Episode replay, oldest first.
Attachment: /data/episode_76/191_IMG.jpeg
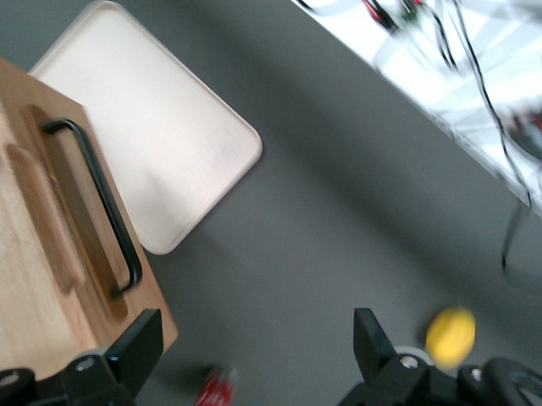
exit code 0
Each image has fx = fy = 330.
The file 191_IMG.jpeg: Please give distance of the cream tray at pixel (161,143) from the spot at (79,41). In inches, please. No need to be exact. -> 9 inches
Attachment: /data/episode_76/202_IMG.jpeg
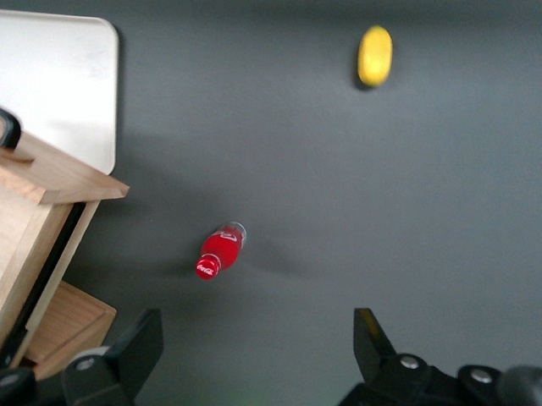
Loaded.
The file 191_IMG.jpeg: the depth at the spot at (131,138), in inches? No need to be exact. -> 22 inches
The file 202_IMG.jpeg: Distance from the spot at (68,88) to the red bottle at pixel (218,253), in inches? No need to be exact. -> 16 inches
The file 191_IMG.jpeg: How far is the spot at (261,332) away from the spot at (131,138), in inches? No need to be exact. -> 16 inches
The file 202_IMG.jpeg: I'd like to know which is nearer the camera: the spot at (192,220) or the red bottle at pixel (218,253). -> The red bottle at pixel (218,253)
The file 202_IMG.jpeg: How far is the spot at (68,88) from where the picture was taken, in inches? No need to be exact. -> 22 inches
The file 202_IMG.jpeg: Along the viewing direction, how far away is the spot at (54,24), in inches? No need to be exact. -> 22 inches
